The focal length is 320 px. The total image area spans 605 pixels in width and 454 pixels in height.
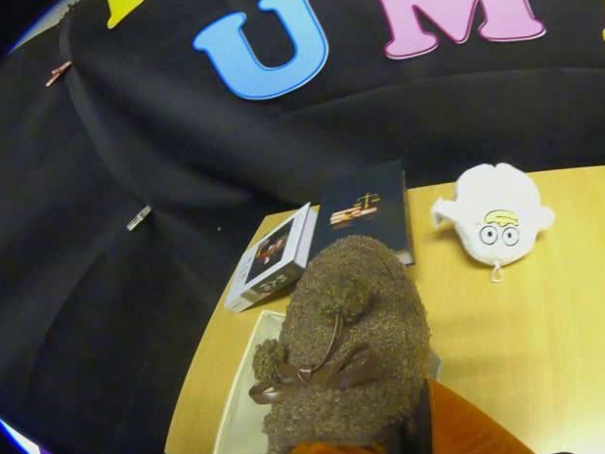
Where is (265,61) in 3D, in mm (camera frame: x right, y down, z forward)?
(-124, -441, 668)

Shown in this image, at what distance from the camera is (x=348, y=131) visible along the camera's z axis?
0.741m

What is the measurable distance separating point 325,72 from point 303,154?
249mm

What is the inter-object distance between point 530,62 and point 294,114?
21.95 inches

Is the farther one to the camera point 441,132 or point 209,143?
point 209,143

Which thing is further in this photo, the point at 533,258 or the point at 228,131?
the point at 228,131

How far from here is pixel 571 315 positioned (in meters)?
0.304

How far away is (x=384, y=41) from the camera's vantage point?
1.842 ft

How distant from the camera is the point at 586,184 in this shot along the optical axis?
451 millimetres

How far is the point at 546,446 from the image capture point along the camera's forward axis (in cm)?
19.9

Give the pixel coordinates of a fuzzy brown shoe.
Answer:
[345, 338]

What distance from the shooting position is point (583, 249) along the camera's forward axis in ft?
1.185

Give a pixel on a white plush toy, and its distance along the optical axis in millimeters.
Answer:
(496, 217), 401 millimeters

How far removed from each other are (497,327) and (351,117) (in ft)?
1.960

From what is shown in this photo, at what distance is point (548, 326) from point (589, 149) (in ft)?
1.898

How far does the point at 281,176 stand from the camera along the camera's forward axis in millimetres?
883

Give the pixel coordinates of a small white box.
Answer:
[271, 259]

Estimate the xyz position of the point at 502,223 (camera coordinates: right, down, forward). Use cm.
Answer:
(28.3, -1.0, 39.4)

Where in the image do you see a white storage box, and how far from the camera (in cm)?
(238, 408), 31.5 cm

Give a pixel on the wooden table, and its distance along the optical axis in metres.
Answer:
(560, 338), 0.292 metres

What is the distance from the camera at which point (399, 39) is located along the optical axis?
547 millimetres

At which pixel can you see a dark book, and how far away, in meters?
(369,206), 0.537 meters

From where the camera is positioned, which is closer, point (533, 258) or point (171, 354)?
point (533, 258)
